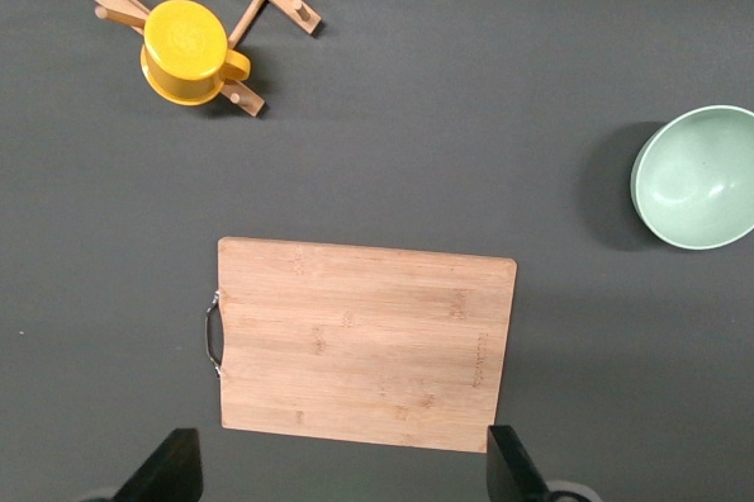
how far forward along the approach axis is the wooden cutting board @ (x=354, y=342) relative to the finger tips 397 mm.
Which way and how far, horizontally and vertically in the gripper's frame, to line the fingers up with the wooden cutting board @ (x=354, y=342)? Left 16 mm and down 53 mm.
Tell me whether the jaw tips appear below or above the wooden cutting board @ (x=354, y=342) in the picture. Below.
